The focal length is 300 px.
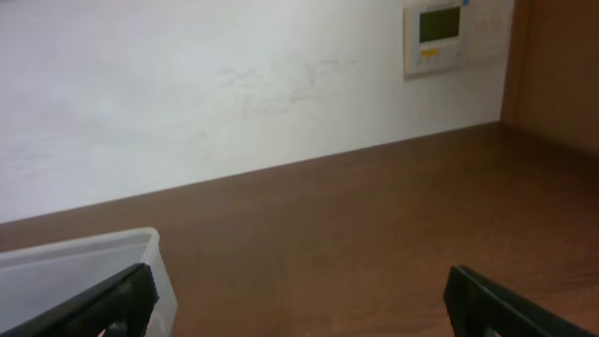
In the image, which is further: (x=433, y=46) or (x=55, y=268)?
(x=433, y=46)

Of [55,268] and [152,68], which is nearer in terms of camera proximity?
[55,268]

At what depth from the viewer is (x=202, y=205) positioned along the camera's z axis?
0.54 meters

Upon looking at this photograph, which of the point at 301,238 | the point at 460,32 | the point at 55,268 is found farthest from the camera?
the point at 460,32

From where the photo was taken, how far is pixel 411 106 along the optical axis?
64.1 cm

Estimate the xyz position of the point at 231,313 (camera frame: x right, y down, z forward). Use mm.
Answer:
(-69, 155, 321)

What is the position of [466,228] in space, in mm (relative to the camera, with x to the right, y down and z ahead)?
(216, 78, 384)

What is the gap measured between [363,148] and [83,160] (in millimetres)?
563

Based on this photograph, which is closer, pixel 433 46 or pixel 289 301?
pixel 289 301

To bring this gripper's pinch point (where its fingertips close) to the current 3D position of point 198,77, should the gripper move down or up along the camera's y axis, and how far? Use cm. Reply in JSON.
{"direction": "up", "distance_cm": 19.9}

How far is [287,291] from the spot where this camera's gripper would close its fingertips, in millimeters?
262

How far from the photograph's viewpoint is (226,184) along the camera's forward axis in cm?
60.0

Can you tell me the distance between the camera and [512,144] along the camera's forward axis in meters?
0.58

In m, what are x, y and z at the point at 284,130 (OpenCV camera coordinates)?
(-0.026, -0.075, 0.619)

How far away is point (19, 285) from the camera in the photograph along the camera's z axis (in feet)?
1.02

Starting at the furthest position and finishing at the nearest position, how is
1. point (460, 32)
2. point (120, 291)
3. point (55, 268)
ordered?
point (460, 32) > point (55, 268) > point (120, 291)

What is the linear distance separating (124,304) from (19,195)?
711 mm

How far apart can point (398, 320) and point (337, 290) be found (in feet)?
0.22

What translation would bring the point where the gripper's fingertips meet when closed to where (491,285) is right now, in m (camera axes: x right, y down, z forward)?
(0.049, -0.005, -0.019)

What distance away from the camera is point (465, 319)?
8.4cm

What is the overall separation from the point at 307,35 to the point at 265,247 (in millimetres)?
382

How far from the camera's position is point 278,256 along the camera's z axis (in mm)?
391

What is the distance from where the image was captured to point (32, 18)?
18.88 inches

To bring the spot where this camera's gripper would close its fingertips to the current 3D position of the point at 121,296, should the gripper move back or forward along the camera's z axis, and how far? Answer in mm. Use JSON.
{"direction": "back", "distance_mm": 17}

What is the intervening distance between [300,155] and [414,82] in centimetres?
27.7

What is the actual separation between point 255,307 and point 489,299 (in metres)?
0.29

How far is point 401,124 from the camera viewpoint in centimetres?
65.5
